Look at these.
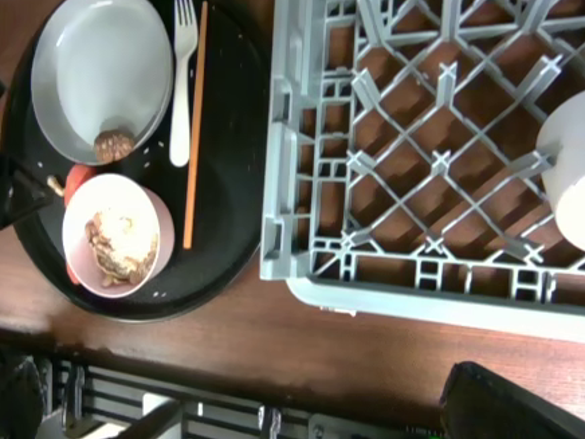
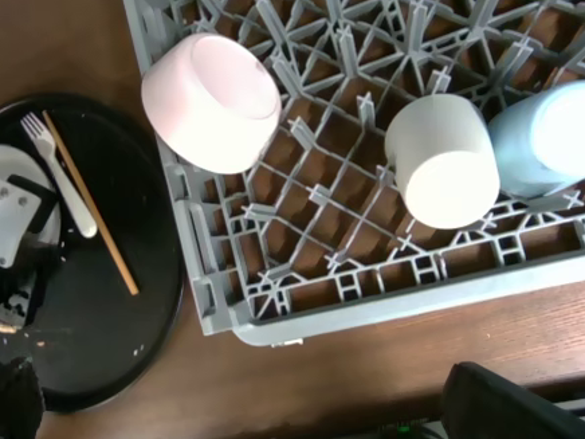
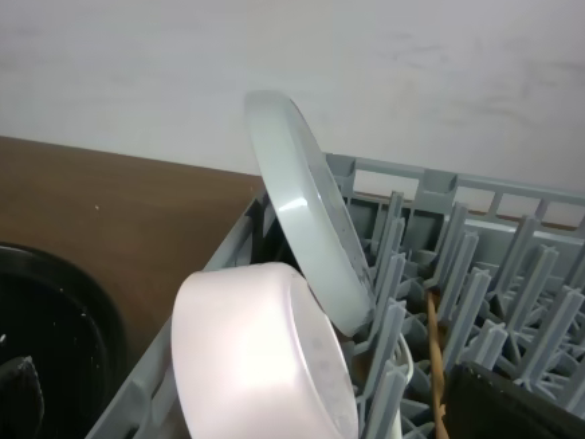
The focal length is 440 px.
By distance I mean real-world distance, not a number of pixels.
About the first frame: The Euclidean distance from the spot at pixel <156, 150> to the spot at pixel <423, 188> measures 26.3 centimeters.
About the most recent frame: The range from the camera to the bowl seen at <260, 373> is 17.3 centimeters.
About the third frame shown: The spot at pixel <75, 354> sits 30.4 centimeters from the camera.
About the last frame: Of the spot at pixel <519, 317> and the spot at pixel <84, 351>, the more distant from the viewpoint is the spot at pixel <519, 317>.
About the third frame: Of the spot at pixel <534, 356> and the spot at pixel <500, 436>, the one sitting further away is the spot at pixel <534, 356>.
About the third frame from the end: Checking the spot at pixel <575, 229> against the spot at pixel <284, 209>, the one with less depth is the spot at pixel <575, 229>.
